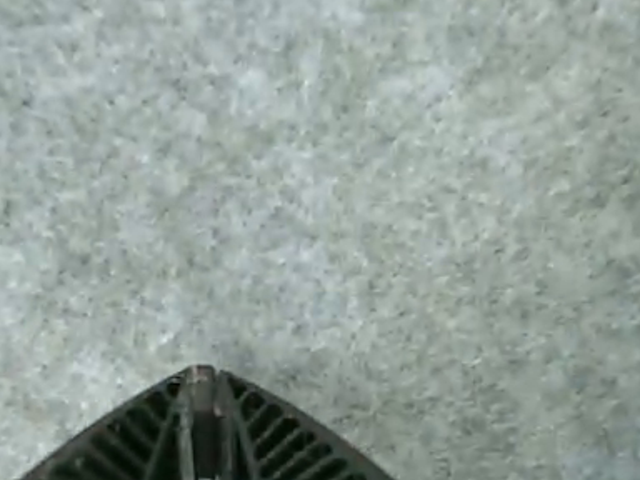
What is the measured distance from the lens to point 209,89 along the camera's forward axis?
4.81 inches

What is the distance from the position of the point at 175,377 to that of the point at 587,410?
0.231ft

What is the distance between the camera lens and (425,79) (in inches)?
4.95

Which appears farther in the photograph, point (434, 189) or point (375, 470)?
point (434, 189)

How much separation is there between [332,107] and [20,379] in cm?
6.9

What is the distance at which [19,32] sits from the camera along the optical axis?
11.8 cm

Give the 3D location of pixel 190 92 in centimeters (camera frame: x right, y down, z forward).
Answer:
(-2.1, -2.4, 12.2)

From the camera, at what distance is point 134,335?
12.4 cm

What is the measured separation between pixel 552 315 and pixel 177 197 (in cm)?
6.6

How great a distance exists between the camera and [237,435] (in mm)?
111

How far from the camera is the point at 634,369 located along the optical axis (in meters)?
0.134

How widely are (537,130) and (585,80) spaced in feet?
0.036

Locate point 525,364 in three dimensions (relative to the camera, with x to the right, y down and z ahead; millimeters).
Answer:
(35, 21, 132)

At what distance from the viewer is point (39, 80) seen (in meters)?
0.119

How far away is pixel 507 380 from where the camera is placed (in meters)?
0.132

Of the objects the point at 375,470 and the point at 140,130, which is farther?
the point at 140,130

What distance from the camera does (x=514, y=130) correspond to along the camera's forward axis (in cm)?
12.8

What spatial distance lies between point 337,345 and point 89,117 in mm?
56

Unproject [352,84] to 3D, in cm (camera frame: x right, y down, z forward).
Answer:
(0.5, -2.5, 12.5)

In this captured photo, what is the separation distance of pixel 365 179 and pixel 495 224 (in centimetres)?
2.3
